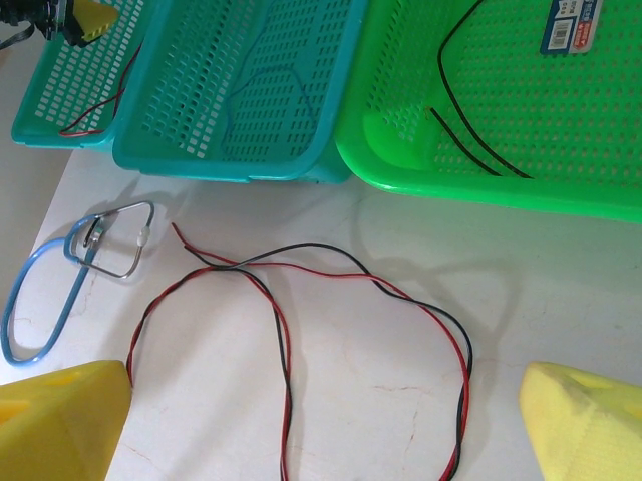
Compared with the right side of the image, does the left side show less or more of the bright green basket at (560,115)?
less
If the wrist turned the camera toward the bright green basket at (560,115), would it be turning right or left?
right
